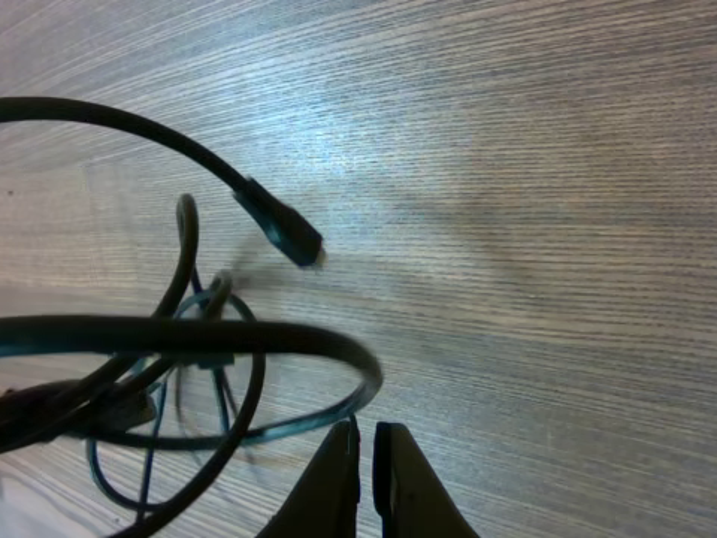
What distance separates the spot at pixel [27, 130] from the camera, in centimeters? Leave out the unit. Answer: 39.3
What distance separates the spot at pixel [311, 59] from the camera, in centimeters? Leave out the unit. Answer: 24.2
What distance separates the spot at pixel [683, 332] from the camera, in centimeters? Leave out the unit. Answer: 18.1
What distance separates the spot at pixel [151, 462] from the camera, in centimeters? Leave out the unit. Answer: 39.5
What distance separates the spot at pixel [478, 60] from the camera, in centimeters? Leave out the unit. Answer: 20.0
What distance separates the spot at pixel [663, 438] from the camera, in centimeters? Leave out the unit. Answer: 19.2
